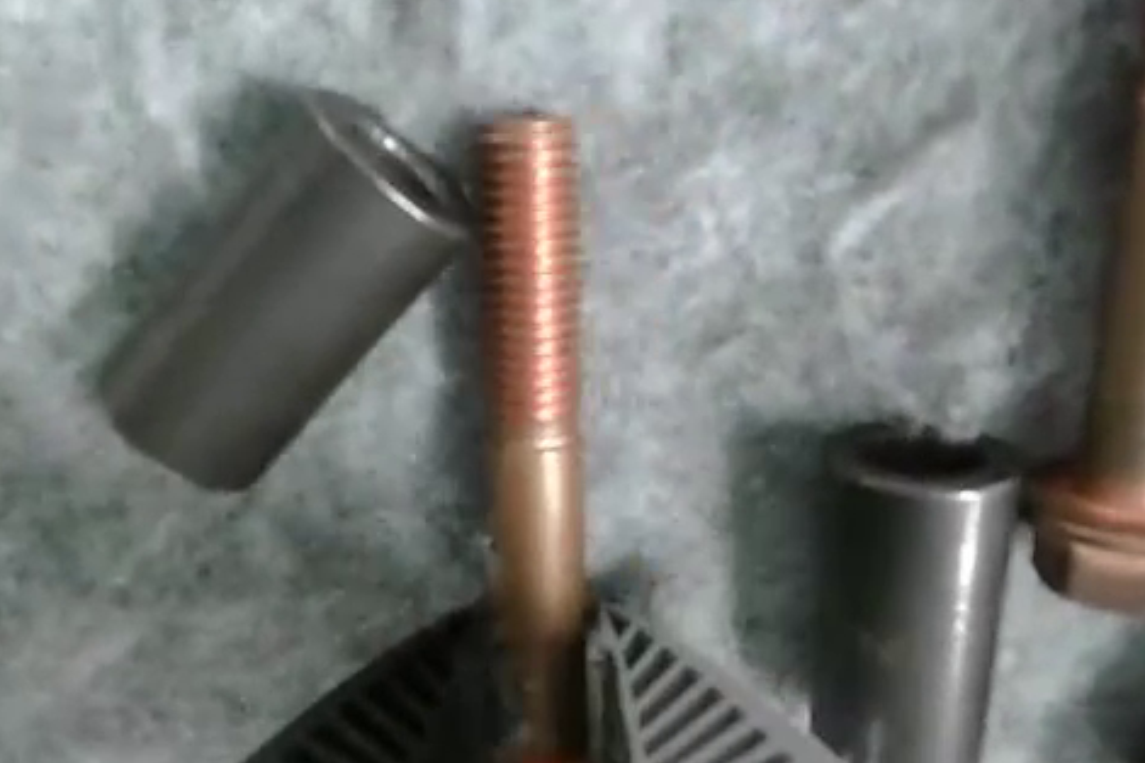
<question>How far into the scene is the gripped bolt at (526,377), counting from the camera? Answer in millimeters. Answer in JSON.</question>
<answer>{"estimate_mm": 100}</answer>
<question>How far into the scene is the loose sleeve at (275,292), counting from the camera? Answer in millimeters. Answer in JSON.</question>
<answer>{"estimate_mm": 92}</answer>
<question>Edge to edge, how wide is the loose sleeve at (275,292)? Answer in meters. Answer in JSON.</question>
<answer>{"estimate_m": 0.017}</answer>
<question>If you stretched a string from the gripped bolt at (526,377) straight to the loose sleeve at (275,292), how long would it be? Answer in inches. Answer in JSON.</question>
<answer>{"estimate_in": 0.9}</answer>
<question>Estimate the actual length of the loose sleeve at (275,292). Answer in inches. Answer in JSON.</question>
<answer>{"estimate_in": 1.4}</answer>
